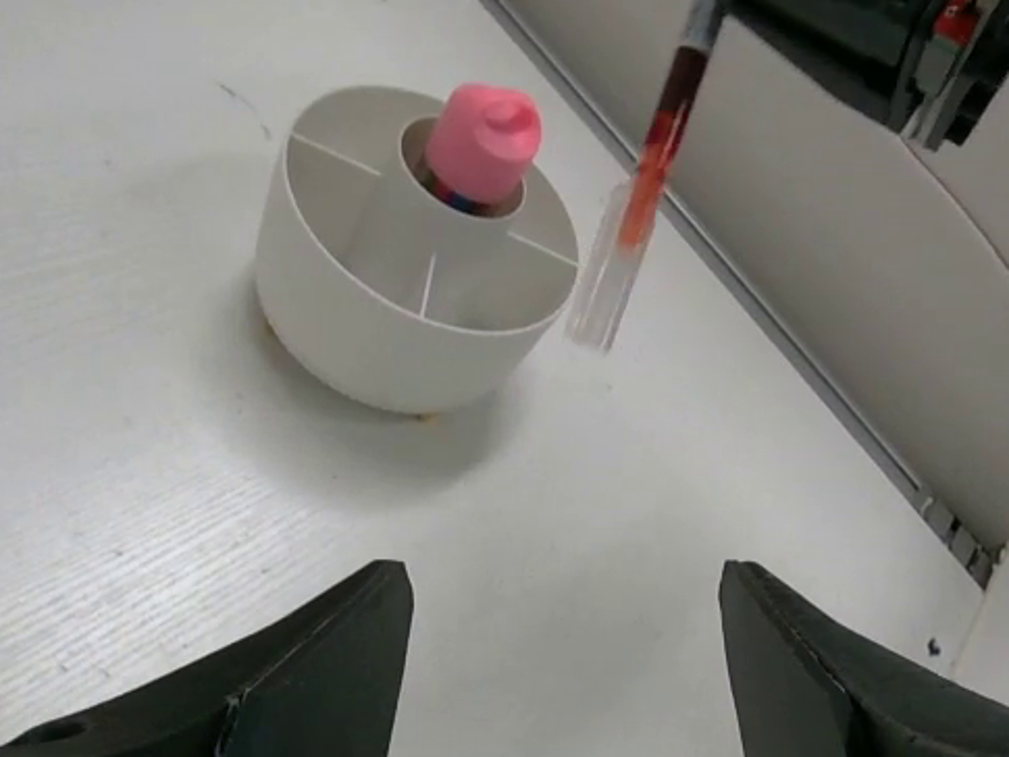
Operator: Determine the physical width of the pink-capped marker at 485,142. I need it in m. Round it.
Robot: 0.04 m
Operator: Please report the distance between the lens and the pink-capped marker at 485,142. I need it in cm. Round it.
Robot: 33 cm
